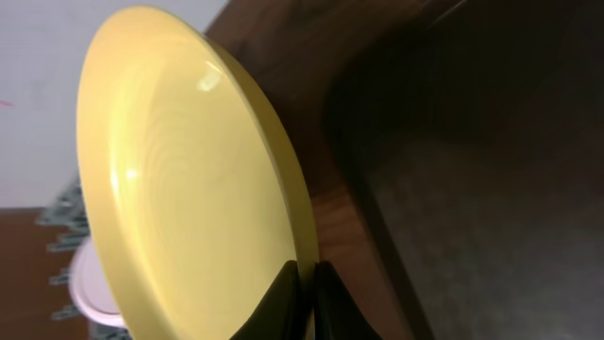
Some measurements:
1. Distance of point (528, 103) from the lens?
around 20.3 cm
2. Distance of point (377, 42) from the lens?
around 27.1 cm
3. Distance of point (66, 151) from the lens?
around 53.9 cm
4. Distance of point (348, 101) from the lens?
around 28.5 cm
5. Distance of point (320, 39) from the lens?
around 31.1 cm
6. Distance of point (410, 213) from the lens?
around 24.6 cm
